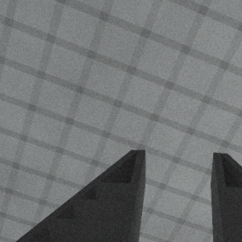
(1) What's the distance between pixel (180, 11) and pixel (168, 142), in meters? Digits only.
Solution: 0.092
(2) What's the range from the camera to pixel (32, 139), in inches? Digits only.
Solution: 12.3
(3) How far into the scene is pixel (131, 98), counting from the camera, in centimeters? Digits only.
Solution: 28.3
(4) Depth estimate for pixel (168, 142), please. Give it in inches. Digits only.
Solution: 11.6
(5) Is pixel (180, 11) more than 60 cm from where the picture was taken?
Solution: no
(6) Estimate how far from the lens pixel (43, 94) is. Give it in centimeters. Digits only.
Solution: 29.1
